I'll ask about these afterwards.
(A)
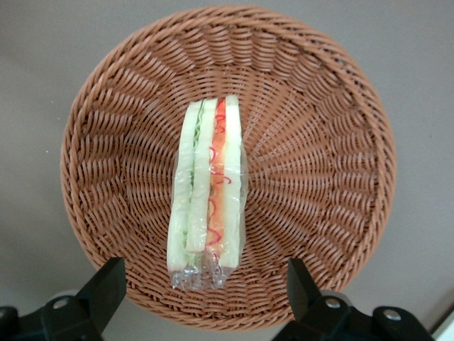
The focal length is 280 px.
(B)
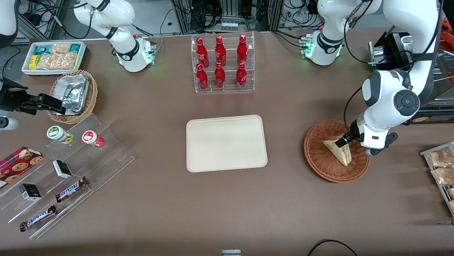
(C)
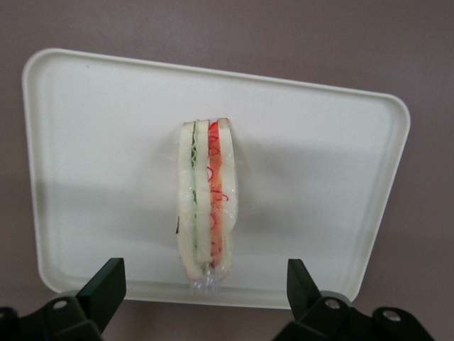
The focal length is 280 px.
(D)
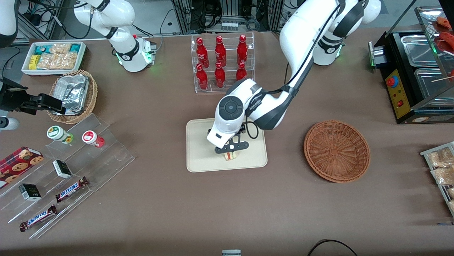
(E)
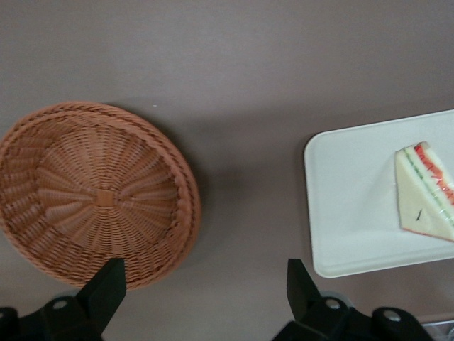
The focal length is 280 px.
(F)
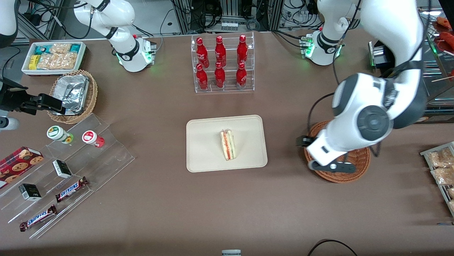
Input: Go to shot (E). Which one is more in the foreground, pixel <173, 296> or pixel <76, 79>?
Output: pixel <76, 79>
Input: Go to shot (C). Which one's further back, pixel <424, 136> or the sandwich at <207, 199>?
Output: pixel <424, 136>
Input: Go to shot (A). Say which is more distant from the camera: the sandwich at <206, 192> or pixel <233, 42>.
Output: pixel <233, 42>
